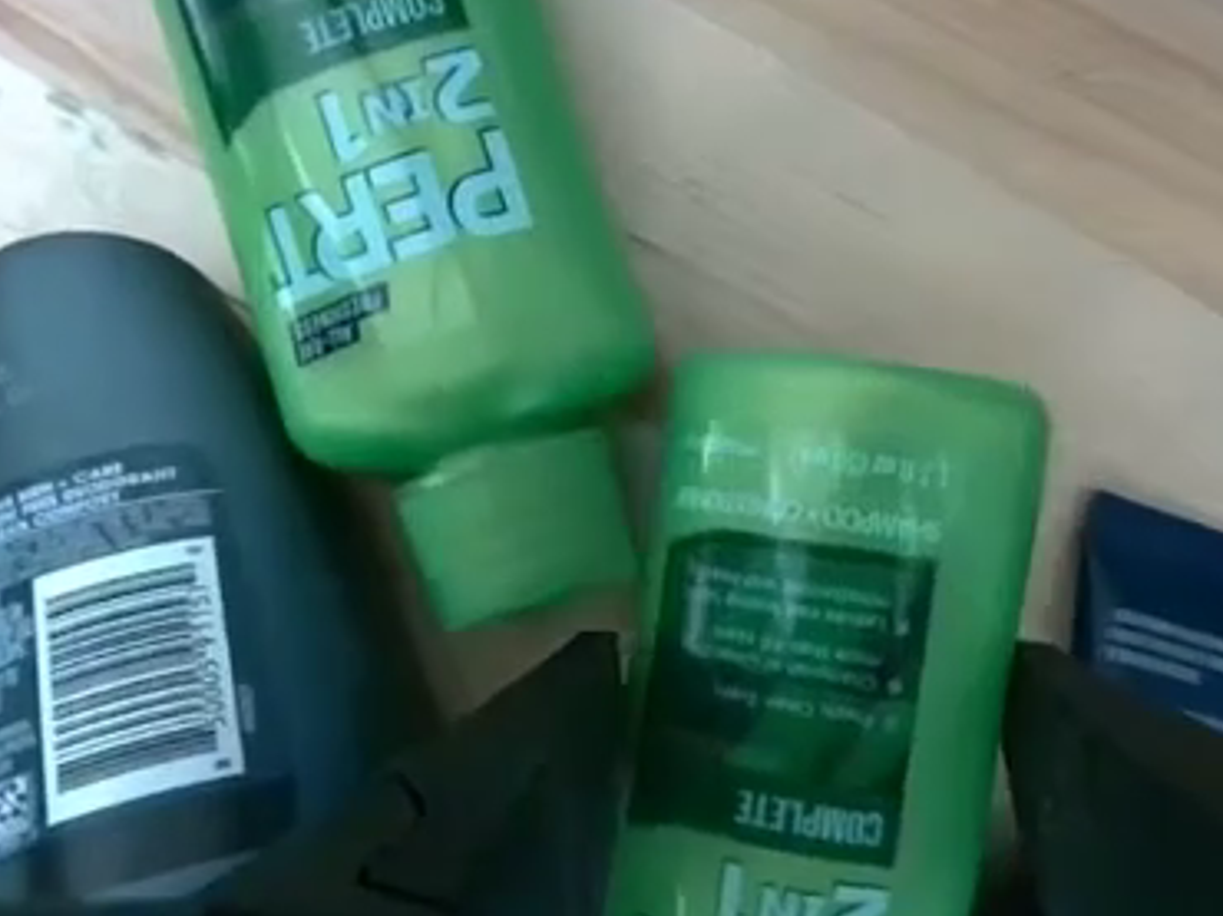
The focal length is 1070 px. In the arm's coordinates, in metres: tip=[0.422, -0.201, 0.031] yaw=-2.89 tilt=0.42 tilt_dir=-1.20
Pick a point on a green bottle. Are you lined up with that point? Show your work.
Green bottle: at (851, 467)
Going straight down, the gripper lands at: (815, 683)
Gap right in the picture: about 0.002 m
Gap up in the picture: about 0.021 m
Picture right, in the arm's axes = (cos(yaw), sin(yaw)) = (cos(-2.89), sin(-2.89)) = (-0.969, -0.249)
Picture up, in the arm's axes = (-sin(yaw), cos(yaw)) = (0.249, -0.969)
Move = gap right * picture right + gap up * picture up = 0.002 * (-0.969, -0.249) + 0.021 * (0.249, -0.969) = (0.003, -0.021) m
Goal = tip + move = (0.422, -0.201) + (0.003, -0.021) = (0.425, -0.222) m
Distance to move = sqrt(0.003^2 + (-0.021)^2) = 0.021 m
Lined up (within 0.02 m)? 0.021 >= 0.02, so no
